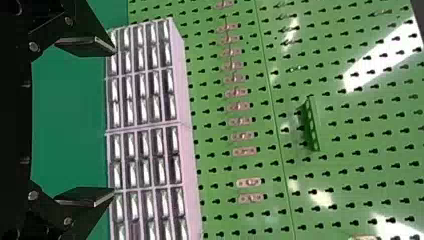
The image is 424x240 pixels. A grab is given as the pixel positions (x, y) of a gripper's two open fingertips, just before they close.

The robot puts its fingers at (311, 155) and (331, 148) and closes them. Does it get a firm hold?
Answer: No

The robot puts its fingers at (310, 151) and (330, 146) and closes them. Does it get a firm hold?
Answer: No

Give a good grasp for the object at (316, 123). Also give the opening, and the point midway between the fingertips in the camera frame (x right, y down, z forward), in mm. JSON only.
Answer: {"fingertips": [[304, 122], [322, 120]], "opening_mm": 52, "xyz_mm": [298, -2, 637]}

